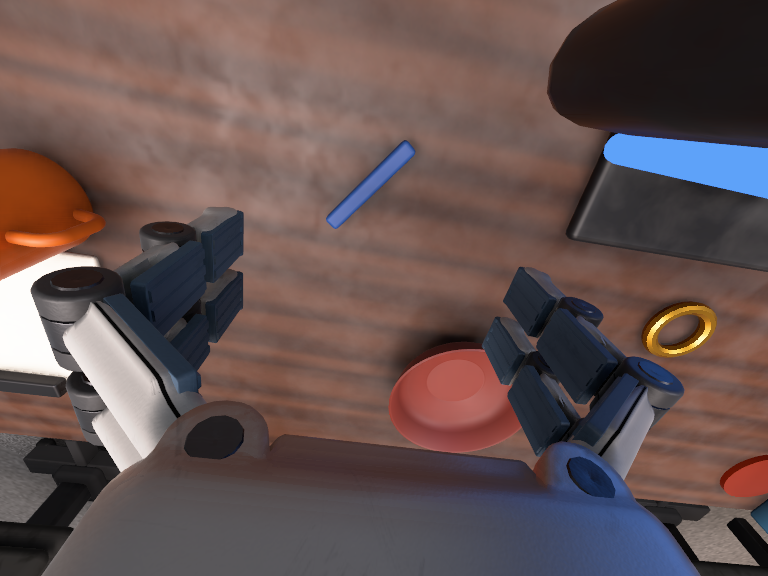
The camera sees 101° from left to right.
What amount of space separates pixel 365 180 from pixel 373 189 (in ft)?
0.037

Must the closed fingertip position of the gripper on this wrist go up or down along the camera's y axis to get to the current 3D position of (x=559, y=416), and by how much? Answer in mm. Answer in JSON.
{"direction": "down", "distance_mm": 44}

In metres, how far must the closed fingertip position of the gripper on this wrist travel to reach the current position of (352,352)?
0.292

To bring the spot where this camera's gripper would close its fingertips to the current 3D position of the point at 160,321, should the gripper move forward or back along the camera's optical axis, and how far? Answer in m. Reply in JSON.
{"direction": "back", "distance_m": 0.064}

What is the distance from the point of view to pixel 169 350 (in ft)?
0.199

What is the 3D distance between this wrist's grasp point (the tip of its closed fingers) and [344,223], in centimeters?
20.7

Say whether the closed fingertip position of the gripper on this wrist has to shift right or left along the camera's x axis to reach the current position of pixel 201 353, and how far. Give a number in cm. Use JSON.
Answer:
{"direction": "left", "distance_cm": 6.3}

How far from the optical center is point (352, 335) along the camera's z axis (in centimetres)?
41.2

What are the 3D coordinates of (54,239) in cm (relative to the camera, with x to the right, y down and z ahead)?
(-27.0, -4.0, 26.2)

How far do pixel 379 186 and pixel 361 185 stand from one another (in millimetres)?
17

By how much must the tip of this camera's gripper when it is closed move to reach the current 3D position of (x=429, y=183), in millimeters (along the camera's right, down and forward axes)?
(48, -104, 171)

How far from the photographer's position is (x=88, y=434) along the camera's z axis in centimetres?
8.5

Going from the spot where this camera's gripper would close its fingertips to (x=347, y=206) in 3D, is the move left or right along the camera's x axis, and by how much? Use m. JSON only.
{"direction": "left", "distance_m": 0.033}

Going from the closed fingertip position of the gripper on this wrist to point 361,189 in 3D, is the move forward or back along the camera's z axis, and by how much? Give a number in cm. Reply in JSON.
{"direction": "forward", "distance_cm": 15.9}

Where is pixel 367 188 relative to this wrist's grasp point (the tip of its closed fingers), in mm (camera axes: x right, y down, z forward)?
(-13, -95, 159)

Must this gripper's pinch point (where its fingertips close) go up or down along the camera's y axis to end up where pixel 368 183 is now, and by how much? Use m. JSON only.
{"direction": "up", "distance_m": 0.099}

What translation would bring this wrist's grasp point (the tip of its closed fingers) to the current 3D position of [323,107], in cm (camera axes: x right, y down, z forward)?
(-5.2, -16.2, 14.0)

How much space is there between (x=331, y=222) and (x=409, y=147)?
0.339ft

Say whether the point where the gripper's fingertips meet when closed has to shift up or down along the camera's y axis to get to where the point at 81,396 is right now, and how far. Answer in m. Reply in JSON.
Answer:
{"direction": "down", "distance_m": 0.027}

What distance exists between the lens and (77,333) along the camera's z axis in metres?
0.066
